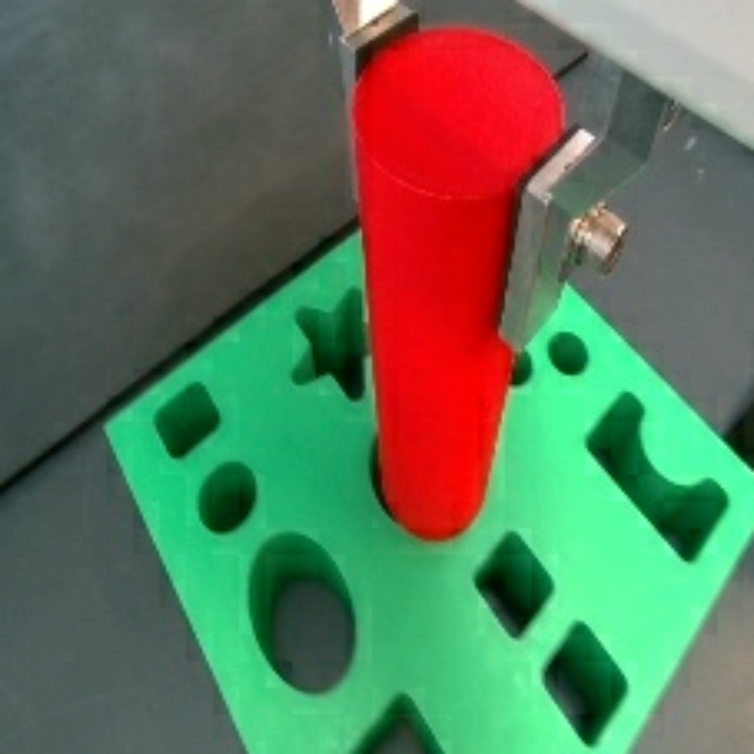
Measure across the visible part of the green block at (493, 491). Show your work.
True size ≈ 23.3 cm
Edges: (225, 698), (649, 372)
Apparent size = √((649 - 225)² + (698 - 372)²) = 535 px
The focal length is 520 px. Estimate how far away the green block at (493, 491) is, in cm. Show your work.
Distance from the camera = focal length · true size / apparent size = 520 · 23.3 / 535 = 22.6 cm
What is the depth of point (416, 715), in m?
0.211
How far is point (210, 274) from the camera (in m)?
0.343
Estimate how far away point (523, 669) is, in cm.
21.1
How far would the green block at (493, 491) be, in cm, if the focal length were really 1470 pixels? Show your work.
Distance from the camera = focal length · true size / apparent size = 1470 · 23.3 / 535 = 64.0 cm
